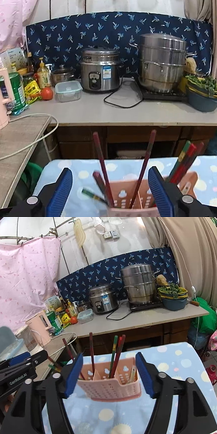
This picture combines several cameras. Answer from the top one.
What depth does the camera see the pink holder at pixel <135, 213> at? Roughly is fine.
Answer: 20 cm, roughly.
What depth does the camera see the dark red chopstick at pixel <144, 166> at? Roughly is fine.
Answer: 24 cm, roughly.
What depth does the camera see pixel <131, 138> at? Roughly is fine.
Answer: 79 cm, roughly.
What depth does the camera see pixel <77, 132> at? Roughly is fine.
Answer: 80 cm, roughly.
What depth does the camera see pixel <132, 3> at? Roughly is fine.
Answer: 99 cm, roughly.
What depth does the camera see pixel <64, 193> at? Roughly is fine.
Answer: 9 cm, roughly.
